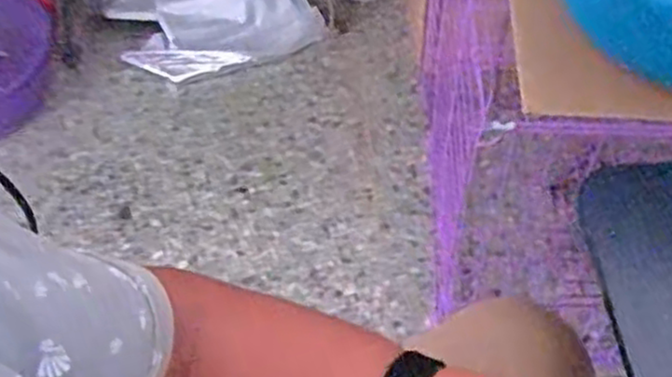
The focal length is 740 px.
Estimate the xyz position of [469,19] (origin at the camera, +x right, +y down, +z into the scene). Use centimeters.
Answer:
(22.0, -28.0, 122.1)

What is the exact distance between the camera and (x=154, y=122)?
1.28 meters

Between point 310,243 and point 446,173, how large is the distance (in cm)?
25.5

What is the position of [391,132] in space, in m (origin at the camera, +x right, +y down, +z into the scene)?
(0.097, -0.097, 1.287)

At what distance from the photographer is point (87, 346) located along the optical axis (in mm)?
299

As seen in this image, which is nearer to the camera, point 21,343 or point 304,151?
point 21,343

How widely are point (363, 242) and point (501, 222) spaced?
0.22m

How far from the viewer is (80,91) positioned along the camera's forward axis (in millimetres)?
1365

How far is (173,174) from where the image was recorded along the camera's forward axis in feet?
4.11

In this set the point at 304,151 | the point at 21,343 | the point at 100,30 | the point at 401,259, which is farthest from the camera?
the point at 100,30

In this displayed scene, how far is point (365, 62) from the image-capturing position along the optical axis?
4.522ft

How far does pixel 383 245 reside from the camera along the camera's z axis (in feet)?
3.83

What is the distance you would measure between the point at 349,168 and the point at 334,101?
5.65 inches

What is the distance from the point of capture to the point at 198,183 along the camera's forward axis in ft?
4.07

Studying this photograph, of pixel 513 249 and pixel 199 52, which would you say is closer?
pixel 513 249

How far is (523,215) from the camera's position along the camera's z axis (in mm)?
1187

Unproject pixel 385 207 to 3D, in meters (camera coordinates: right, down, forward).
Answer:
(0.080, 0.030, 1.205)

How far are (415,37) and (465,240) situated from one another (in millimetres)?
433

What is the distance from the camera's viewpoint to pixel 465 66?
1281 mm

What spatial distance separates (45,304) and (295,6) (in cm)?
118.5

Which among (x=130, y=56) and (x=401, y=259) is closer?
(x=401, y=259)

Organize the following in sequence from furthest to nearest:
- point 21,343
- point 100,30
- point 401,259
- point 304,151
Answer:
point 100,30 > point 304,151 > point 401,259 > point 21,343

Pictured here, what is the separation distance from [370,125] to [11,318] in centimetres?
105.9
